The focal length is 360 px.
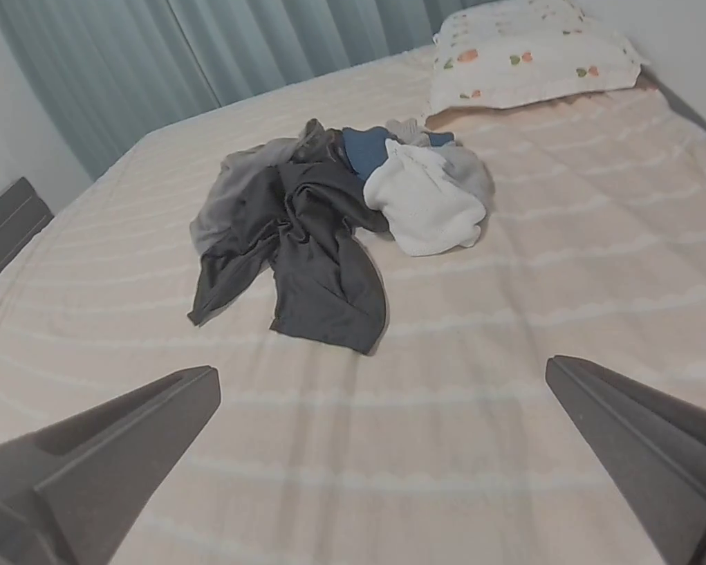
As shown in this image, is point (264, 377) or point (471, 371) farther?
point (264, 377)

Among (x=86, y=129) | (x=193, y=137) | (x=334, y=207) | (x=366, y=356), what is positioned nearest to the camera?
(x=366, y=356)

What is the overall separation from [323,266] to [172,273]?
33.6 cm

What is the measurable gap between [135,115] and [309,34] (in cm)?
135.3

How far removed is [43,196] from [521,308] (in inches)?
125.51

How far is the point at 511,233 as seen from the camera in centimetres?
41.4

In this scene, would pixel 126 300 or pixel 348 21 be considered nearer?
pixel 126 300

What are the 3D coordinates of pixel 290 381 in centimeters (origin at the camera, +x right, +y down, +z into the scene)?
(-6.9, 11.0, 40.0)

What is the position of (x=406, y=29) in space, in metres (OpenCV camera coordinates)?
(0.227, -1.062, 1.261)

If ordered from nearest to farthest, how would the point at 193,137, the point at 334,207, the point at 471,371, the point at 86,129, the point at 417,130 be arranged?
the point at 471,371
the point at 334,207
the point at 417,130
the point at 193,137
the point at 86,129

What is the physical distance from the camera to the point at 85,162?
2397mm

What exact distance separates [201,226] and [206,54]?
1475 mm

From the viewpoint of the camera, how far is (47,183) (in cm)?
219.5

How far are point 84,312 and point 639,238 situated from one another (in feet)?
3.038

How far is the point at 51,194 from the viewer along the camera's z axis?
2.246 metres

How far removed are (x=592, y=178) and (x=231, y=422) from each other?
54.0 cm

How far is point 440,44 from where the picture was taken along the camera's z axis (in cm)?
79.2

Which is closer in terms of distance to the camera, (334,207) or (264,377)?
(264,377)

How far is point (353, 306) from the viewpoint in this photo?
41.6 centimetres

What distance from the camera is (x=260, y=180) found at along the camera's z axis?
1.820 ft

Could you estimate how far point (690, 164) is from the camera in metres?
0.343

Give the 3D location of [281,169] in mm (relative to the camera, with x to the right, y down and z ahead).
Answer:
(-118, -177, 554)

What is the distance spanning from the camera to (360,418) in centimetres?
34.4
